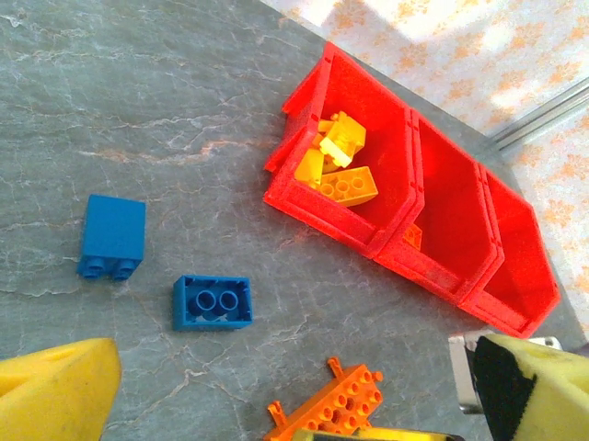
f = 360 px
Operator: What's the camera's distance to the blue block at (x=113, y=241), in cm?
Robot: Roughly 20.6 centimetres from the viewpoint.
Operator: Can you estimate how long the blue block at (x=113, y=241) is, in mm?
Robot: It's about 46 millimetres long.
